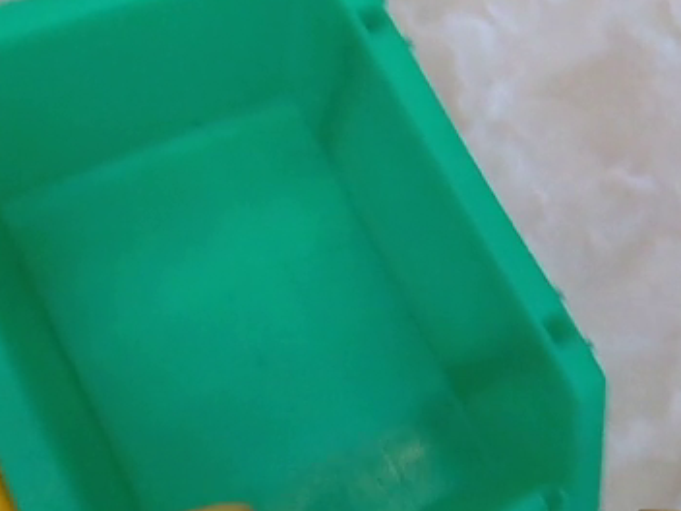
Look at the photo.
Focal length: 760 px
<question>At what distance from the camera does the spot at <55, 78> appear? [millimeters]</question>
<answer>198</answer>
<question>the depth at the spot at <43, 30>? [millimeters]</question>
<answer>181</answer>
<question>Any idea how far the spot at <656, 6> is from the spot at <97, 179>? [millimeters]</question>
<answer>225</answer>
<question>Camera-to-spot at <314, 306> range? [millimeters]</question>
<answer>247</answer>
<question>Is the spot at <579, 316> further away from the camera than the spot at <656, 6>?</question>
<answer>No</answer>
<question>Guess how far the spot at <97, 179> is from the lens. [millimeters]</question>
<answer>251</answer>
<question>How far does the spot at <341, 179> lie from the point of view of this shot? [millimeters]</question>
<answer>258</answer>
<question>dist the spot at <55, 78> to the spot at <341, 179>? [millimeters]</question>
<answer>95</answer>
